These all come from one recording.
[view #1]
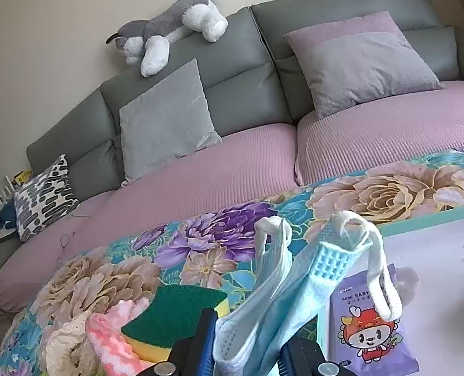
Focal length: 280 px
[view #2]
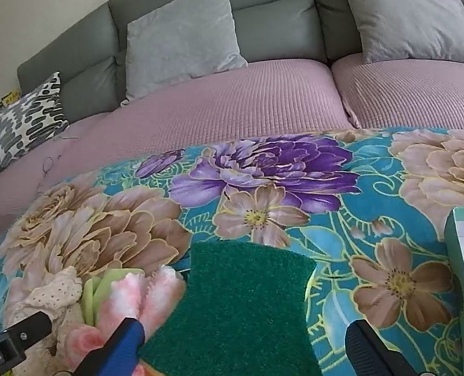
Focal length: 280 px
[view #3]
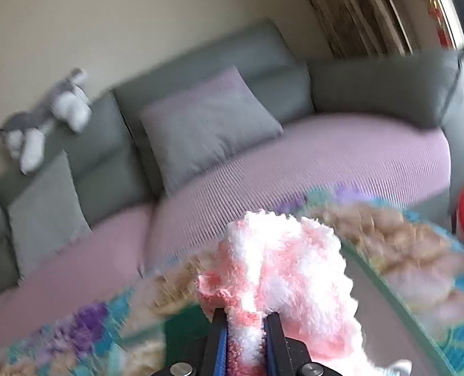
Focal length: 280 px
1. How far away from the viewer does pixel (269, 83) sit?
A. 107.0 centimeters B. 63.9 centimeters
A.
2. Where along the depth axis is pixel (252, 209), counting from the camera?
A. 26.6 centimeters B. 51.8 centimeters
B.
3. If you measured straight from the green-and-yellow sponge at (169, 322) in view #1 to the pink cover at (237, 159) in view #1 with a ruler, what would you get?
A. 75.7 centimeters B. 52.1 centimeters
B.
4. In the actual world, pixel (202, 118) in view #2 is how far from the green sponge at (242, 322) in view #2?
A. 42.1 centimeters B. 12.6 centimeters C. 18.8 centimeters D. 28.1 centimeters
A.
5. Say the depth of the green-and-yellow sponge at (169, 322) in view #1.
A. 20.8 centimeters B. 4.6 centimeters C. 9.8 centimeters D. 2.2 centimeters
A.
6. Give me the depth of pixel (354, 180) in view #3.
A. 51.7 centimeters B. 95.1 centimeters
A.
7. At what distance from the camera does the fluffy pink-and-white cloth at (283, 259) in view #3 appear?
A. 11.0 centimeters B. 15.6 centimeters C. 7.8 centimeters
A.
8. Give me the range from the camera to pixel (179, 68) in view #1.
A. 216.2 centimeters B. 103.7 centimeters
B.
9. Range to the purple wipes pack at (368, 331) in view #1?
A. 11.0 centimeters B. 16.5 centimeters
B.
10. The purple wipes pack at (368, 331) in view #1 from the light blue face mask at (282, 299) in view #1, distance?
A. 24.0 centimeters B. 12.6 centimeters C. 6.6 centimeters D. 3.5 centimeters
B.
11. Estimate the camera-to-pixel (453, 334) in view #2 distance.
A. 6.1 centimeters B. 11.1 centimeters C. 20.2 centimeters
B.
